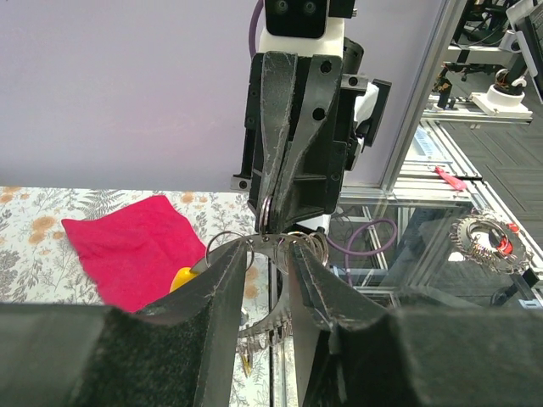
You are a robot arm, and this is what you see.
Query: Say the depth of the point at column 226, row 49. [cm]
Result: 64 centimeters
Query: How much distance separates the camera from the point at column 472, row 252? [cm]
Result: 69 centimeters
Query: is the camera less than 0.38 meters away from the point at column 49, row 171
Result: No
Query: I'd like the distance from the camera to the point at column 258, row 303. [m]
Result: 0.58 meters
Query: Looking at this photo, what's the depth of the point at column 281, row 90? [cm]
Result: 20 centimeters
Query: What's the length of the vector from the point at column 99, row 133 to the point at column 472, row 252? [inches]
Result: 34 inches
